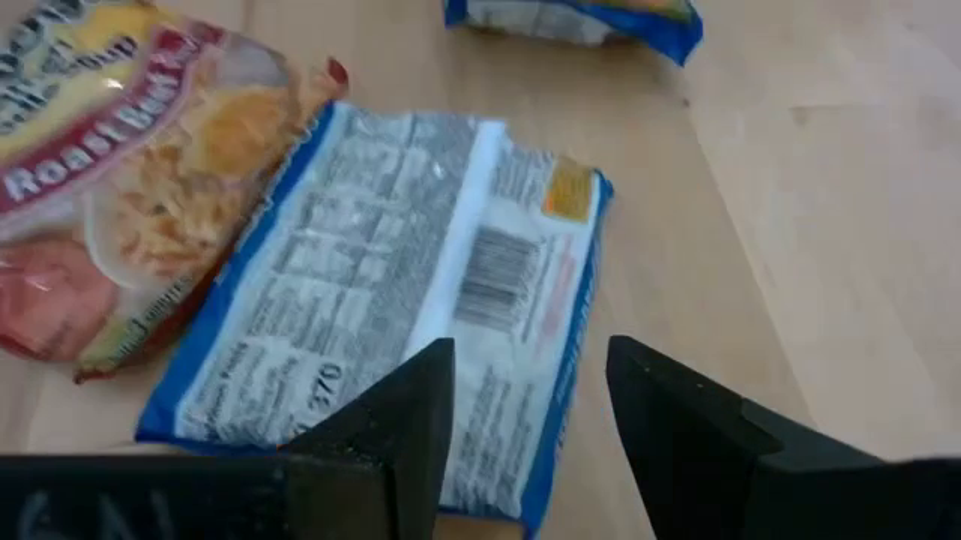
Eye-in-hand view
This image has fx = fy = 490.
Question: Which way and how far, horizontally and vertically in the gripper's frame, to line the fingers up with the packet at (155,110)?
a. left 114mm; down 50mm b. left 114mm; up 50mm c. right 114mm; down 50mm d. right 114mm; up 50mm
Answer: b

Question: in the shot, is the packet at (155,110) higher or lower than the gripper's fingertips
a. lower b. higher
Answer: b

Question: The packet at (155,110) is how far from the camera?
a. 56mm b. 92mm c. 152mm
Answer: c

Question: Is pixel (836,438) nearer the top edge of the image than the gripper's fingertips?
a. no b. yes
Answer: a

